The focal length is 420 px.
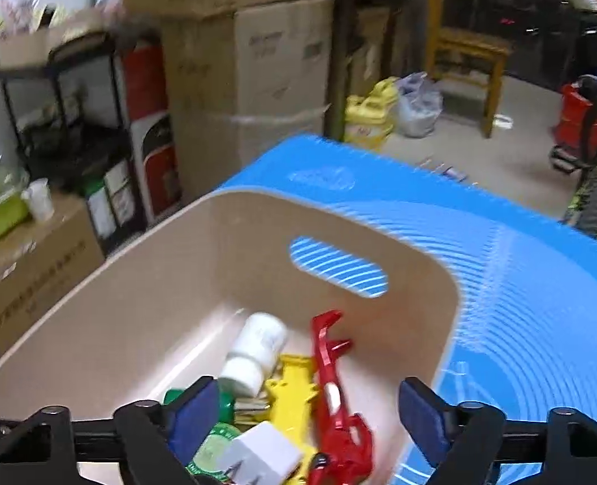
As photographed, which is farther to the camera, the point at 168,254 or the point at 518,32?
the point at 518,32

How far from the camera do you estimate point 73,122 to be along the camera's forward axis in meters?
0.976

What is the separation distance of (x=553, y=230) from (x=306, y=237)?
1.232ft

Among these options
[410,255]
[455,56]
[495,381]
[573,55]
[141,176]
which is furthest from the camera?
[573,55]

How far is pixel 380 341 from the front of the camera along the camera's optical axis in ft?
1.035

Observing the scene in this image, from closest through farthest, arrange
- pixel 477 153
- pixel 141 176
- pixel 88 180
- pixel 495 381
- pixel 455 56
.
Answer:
pixel 495 381 < pixel 88 180 < pixel 141 176 < pixel 477 153 < pixel 455 56

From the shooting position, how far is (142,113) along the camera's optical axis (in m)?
1.039

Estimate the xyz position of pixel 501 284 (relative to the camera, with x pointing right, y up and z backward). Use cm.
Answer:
(21.6, -4.0, -41.2)

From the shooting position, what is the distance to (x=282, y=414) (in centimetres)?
27.3

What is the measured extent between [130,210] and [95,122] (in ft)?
0.911

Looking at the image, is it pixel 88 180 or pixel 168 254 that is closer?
pixel 168 254

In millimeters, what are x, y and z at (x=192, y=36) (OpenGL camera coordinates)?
(-244, 478, -869)

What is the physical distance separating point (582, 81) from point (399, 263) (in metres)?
2.012

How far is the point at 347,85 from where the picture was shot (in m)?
1.424

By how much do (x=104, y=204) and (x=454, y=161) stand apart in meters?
1.273

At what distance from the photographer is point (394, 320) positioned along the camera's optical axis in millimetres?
301

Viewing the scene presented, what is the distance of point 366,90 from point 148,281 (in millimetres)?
1478

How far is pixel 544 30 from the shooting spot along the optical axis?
7.711 feet

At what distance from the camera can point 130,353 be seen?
0.937 ft

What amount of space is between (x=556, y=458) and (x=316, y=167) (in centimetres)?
54.5

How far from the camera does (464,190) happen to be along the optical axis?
552 mm

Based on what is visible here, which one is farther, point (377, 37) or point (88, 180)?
point (377, 37)

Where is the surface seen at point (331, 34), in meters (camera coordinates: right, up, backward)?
(0.092, 0.625, -1.149)
